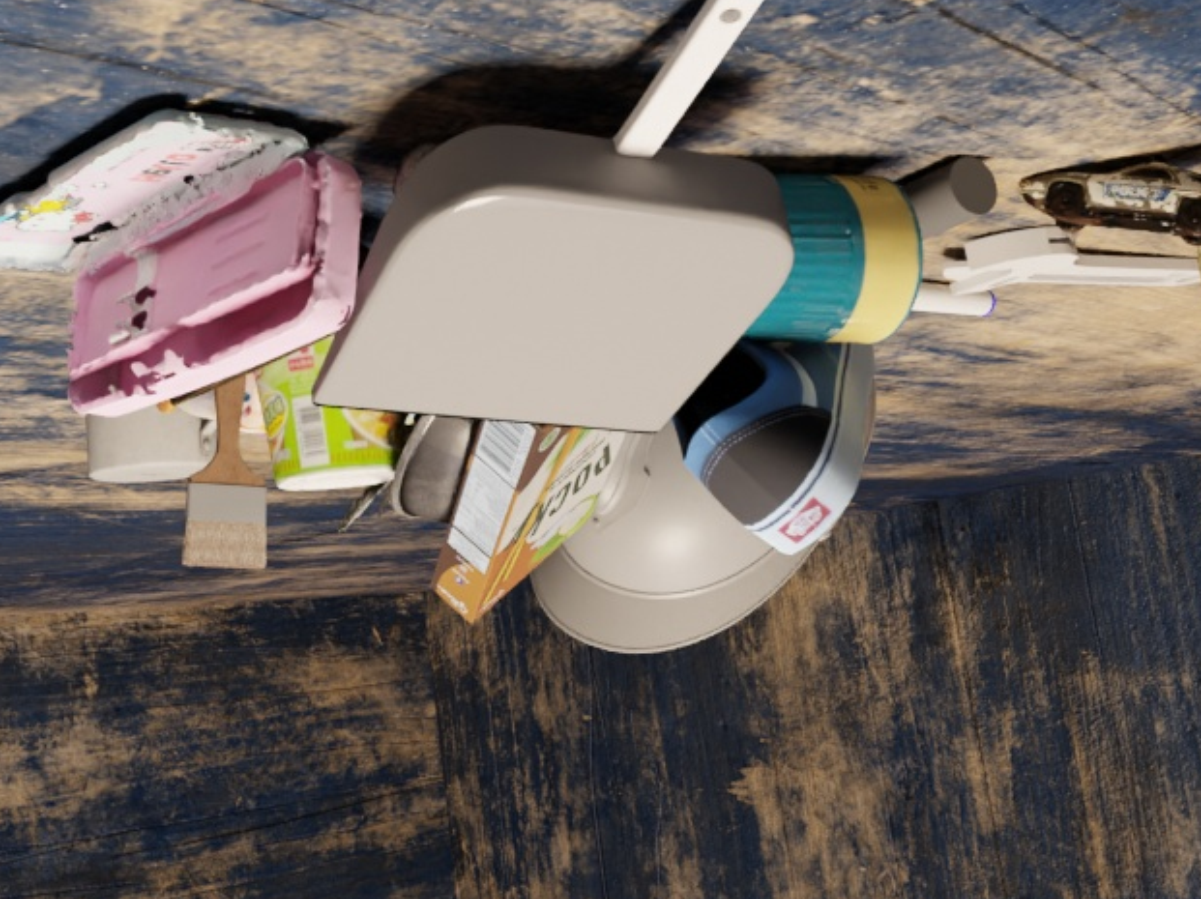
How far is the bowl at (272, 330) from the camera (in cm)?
83.5
